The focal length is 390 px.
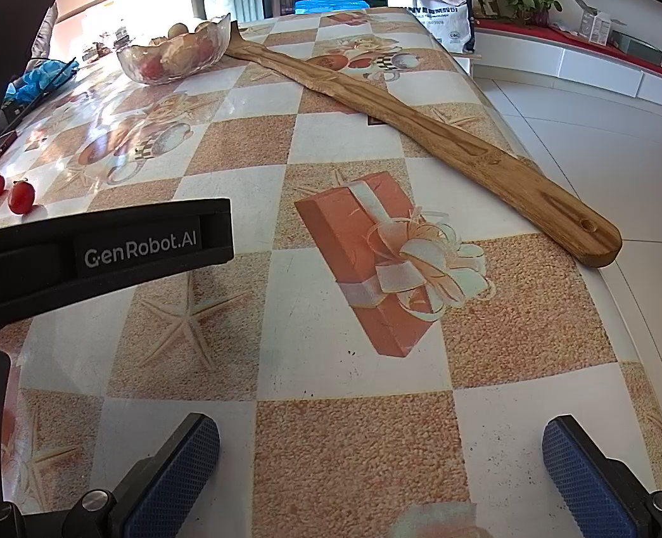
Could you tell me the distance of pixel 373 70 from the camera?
0.293 m

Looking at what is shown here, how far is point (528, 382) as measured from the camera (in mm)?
110

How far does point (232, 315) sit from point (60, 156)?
0.835 ft

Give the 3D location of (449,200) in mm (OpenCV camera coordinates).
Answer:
(54, -32, 174)

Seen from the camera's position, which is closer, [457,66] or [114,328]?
[114,328]

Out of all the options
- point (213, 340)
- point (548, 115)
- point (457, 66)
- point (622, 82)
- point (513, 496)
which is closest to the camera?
point (513, 496)

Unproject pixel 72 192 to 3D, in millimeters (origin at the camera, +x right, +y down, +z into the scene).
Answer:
(-175, -54, 218)

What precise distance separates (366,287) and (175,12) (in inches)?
61.40

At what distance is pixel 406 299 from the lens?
14.0cm

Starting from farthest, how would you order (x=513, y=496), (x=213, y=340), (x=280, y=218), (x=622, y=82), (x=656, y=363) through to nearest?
1. (x=622, y=82)
2. (x=656, y=363)
3. (x=280, y=218)
4. (x=213, y=340)
5. (x=513, y=496)

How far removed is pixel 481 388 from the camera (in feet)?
0.367

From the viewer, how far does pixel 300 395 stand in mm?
119

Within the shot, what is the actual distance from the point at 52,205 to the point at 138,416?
0.595ft

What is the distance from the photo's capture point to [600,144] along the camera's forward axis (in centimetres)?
124.2

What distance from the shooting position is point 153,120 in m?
0.272

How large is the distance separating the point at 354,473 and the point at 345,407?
2.1 centimetres

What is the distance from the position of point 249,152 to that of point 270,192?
4.6 centimetres

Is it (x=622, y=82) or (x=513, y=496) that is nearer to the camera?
(x=513, y=496)

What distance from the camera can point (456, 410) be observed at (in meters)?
0.109

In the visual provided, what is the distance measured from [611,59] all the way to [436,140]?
2.097 meters

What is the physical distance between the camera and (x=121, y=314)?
5.77 inches

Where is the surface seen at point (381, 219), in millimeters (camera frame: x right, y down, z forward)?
(22, -22, 169)

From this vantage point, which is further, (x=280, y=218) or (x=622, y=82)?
(x=622, y=82)
